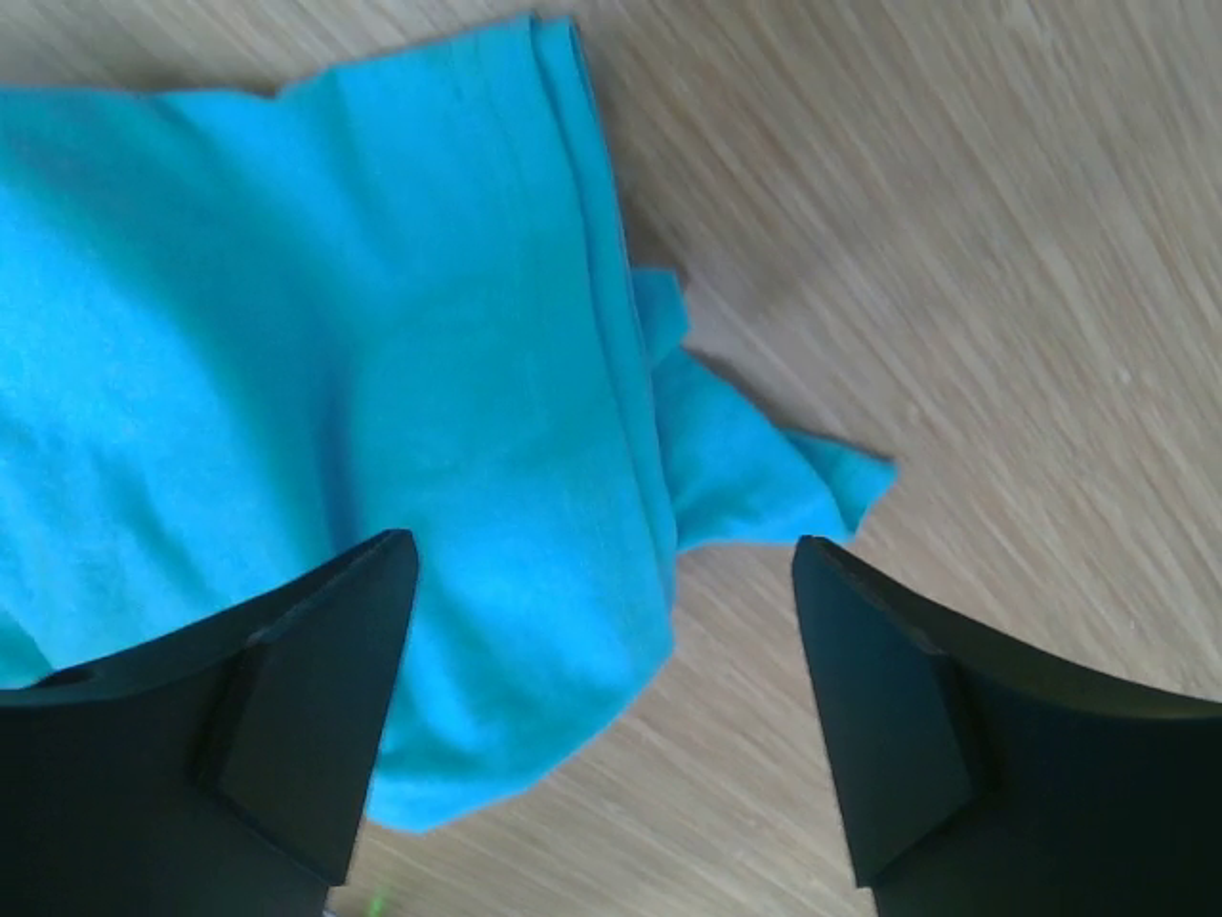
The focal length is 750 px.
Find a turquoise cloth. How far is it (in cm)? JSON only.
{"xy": [337, 310], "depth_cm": 17.5}
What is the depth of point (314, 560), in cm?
16.7
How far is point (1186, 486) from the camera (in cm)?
22.7
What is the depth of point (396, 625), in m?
0.14
